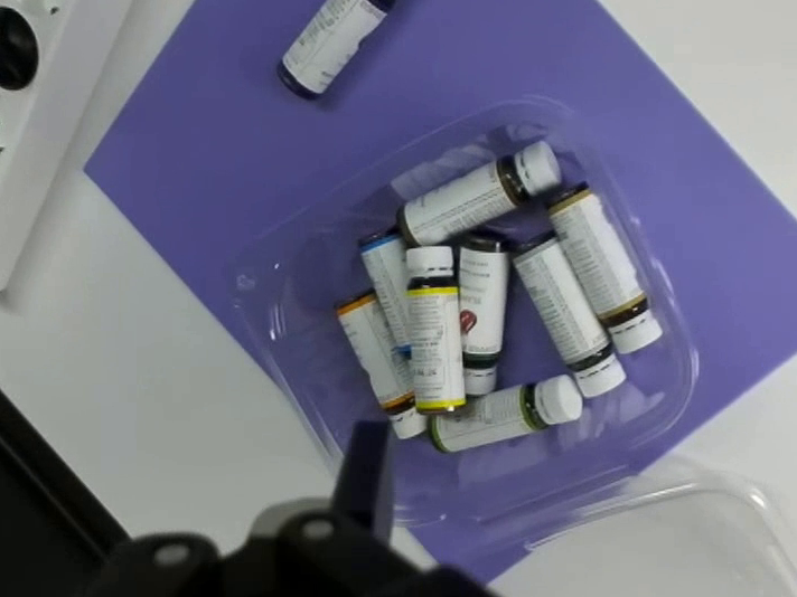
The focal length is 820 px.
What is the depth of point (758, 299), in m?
0.372
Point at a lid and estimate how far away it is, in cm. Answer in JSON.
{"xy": [555, 392], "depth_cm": 37.9}
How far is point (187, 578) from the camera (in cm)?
10.3
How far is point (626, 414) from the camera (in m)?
0.405
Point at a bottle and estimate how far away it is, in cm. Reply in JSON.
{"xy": [486, 193], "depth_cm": 37.2}
